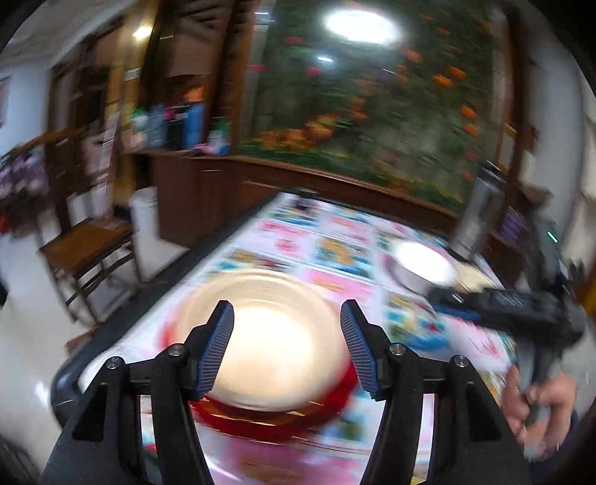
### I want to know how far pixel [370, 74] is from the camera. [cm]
Approximately 105 cm

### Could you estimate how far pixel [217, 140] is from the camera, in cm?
Approximately 142 cm

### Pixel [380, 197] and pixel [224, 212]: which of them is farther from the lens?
Pixel [224, 212]

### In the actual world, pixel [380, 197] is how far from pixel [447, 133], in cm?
Approximately 68 cm

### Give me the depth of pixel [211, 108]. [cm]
Approximately 136 cm

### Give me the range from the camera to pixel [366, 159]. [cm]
Approximately 133 cm

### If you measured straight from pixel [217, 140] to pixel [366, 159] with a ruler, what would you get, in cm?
Approximately 100 cm

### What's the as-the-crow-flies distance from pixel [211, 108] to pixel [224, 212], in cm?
Approximately 78 cm

